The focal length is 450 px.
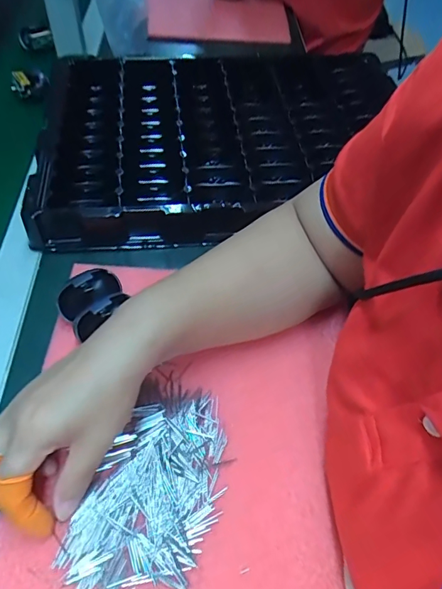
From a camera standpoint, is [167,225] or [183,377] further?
[167,225]

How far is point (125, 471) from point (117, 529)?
37 mm

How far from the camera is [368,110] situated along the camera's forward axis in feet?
1.941

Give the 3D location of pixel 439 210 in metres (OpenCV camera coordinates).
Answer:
(0.117, -0.045, 0.241)

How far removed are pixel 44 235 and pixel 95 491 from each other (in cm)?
25.2

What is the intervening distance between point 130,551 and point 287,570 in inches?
3.99

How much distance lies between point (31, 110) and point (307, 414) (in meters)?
0.637

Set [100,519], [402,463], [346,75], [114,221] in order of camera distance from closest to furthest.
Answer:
[402,463], [100,519], [114,221], [346,75]

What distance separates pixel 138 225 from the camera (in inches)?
17.92

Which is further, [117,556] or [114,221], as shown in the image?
[114,221]

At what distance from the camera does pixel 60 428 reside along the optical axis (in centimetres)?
27.7

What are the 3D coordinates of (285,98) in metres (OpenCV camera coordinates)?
(0.089, -0.267, 0.616)

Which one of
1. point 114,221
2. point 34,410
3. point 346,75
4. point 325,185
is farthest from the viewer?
point 346,75

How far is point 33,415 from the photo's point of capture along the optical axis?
270mm

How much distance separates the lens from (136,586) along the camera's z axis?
11.04 inches

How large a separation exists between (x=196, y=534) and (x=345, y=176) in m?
0.270

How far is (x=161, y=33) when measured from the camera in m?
0.768

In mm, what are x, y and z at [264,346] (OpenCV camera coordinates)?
(37, 45, 393)

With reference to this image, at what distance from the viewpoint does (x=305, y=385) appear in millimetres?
372

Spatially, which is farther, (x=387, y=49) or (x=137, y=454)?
(x=387, y=49)

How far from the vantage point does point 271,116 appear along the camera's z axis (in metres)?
0.585

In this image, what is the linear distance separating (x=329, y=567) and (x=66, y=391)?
0.667 feet

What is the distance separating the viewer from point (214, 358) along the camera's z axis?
384 millimetres
